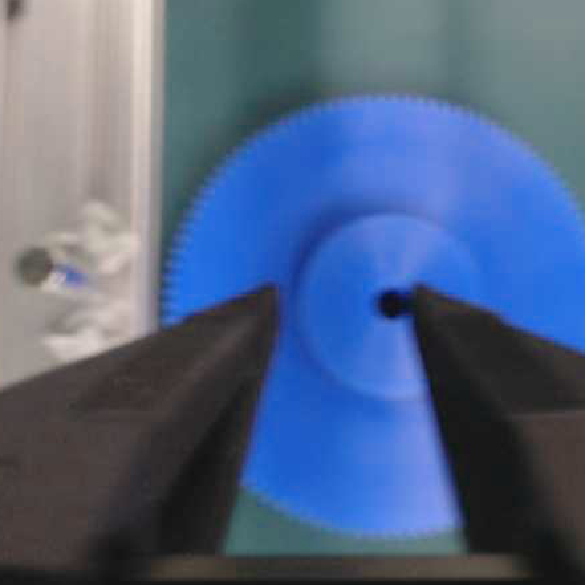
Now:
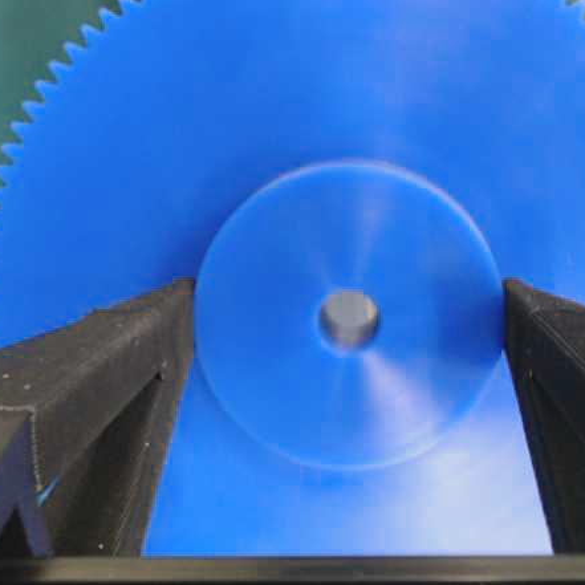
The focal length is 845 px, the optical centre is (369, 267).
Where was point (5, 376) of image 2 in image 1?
on the gripper
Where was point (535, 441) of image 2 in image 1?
on the gripper
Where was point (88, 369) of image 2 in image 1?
on the gripper
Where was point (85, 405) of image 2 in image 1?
on the gripper
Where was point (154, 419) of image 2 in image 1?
on the gripper
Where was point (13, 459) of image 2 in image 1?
on the gripper
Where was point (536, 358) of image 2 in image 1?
on the gripper
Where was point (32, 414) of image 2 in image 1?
on the gripper
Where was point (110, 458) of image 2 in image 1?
on the gripper
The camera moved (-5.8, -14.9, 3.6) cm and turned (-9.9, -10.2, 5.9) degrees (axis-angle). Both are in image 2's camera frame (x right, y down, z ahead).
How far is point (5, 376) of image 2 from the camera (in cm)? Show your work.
Same point in image 1: it moves with the camera, so can't triangulate
Depth by eye ≈ 10.9 cm
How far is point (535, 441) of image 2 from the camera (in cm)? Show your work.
Same point in image 1: it moves with the camera, so can't triangulate
Depth by eye ≈ 14.0 cm
